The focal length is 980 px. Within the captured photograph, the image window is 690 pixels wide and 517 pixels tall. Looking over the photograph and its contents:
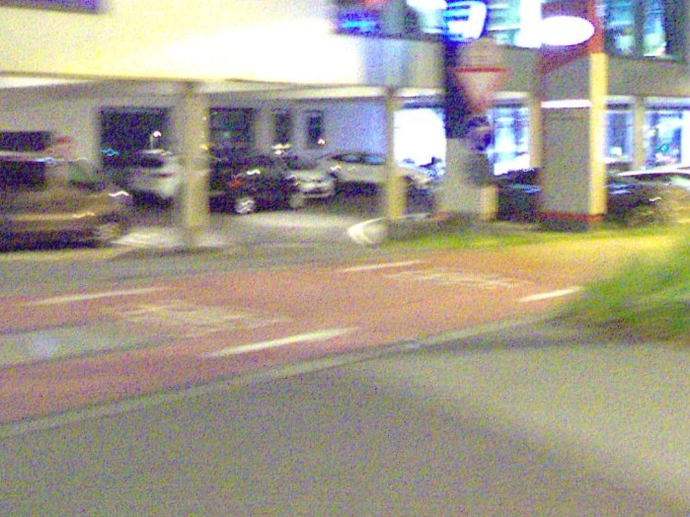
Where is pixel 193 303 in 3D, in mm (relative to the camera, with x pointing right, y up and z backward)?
(-1305, -382, -8455)

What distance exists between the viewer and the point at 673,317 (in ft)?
29.3

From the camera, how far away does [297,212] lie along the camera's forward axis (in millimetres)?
29007

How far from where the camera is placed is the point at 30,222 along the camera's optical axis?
18.5 meters

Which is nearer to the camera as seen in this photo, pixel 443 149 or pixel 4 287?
pixel 4 287

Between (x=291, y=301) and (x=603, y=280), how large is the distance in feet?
8.80

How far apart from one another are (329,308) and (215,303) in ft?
3.16

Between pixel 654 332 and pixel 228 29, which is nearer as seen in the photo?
pixel 654 332

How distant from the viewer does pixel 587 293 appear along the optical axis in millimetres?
9539

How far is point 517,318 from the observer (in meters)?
8.77

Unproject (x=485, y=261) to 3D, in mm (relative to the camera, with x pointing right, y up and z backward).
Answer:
(1654, -13, -12789)

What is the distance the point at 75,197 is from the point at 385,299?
11685mm

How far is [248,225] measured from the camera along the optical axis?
25.5 metres

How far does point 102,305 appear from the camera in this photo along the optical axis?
8.07 metres

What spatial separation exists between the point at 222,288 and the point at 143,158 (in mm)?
21044

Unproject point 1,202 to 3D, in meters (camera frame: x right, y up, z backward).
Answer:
(-6.48, 0.95, -17.81)

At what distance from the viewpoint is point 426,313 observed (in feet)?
28.6

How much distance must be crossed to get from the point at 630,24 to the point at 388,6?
23.8 metres

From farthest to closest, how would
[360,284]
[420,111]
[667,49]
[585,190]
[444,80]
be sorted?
1. [420,111]
2. [667,49]
3. [444,80]
4. [585,190]
5. [360,284]

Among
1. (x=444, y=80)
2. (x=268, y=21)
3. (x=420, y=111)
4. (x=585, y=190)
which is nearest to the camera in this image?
(x=268, y=21)

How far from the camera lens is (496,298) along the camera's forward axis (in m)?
9.78

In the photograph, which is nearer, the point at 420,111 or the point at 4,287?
the point at 4,287

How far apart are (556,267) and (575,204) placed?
8601 mm
